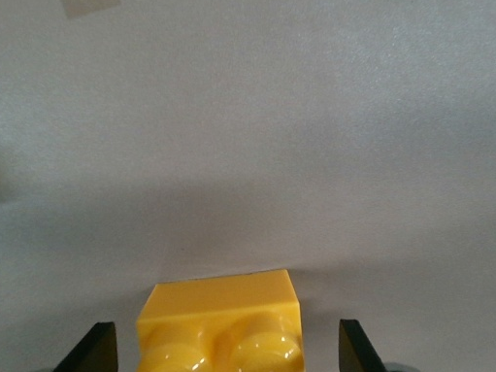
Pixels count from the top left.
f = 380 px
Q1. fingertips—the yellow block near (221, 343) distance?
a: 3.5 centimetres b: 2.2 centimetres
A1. b

